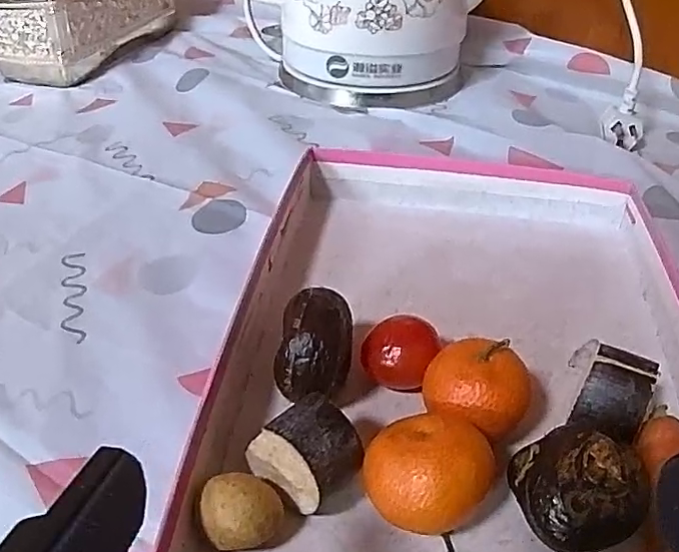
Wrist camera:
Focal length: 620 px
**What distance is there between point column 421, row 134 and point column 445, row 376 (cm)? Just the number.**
24.3

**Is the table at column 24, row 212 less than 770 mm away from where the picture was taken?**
yep

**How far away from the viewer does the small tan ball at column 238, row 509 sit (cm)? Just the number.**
17.1

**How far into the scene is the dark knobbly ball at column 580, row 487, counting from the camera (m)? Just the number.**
0.175

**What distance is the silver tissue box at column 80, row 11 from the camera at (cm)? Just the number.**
47.1

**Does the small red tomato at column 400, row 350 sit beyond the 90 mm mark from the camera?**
yep

